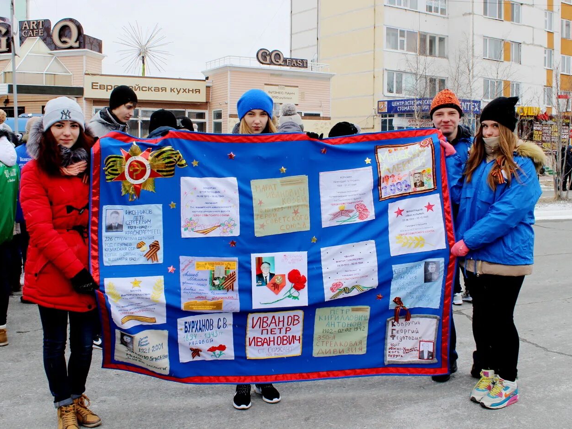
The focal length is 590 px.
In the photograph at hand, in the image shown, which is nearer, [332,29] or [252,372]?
[252,372]

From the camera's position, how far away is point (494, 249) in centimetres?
387

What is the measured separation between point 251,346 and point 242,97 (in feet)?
6.09

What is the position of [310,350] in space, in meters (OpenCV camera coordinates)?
(0.16, 0.92, 4.01)

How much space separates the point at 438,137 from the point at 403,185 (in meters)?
0.45

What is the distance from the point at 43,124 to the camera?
3505 mm

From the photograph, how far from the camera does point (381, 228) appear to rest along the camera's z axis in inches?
163

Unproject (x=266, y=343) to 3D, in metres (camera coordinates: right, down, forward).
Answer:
(-0.13, 0.87, 3.95)

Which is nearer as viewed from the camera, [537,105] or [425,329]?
[425,329]

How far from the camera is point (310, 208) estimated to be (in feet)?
13.3

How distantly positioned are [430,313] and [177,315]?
1.77 m

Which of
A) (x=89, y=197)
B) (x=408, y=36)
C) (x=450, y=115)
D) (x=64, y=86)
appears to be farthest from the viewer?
(x=408, y=36)

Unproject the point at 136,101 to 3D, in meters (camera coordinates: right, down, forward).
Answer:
(-1.33, -1.00, 5.25)

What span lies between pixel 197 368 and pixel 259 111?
1858mm

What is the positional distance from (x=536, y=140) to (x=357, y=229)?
37.6m

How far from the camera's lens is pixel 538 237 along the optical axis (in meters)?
11.9

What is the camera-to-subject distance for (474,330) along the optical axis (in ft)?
13.8

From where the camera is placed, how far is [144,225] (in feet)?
12.5

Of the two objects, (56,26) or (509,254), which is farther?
(56,26)

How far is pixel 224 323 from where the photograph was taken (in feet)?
12.9

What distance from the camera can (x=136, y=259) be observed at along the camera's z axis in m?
3.77

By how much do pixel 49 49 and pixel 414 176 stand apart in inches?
1348

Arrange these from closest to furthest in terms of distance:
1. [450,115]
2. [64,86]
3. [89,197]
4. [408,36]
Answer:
[89,197] → [450,115] → [64,86] → [408,36]
